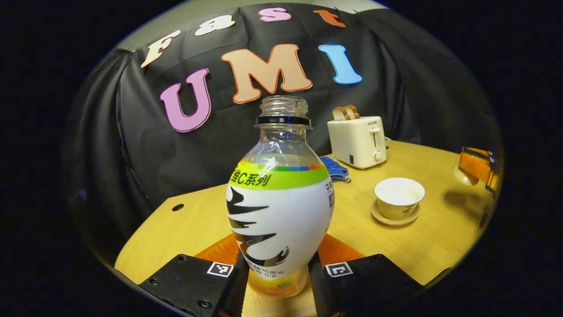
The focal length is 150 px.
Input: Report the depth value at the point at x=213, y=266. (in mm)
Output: 59 millimeters
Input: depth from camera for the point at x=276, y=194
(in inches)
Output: 2.7 inches
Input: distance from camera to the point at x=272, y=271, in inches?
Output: 3.0 inches
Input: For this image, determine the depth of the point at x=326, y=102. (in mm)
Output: 705 millimeters
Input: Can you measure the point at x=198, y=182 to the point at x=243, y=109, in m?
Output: 0.464 meters
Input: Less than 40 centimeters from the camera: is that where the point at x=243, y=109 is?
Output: No
